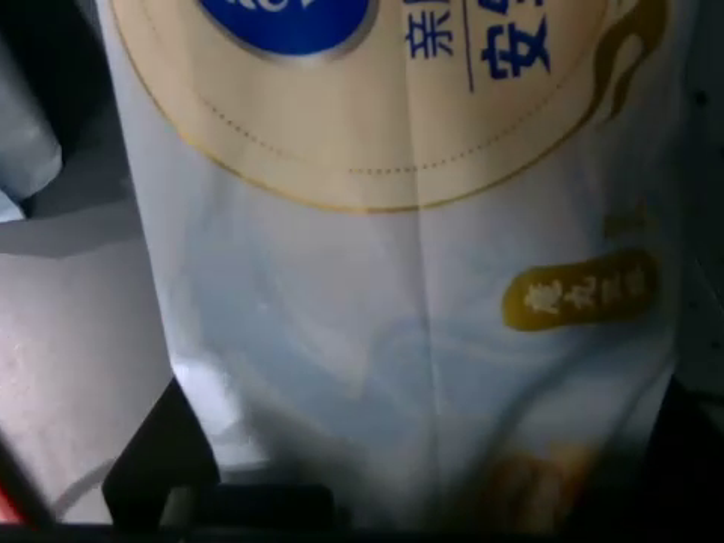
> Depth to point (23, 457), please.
184 millimeters
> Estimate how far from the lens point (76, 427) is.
189 millimeters
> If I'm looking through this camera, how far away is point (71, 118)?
197 millimeters
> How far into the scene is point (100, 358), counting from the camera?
195 millimeters
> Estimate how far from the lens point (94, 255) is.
198 millimeters
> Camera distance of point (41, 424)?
186 millimeters
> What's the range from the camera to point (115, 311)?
199 millimeters
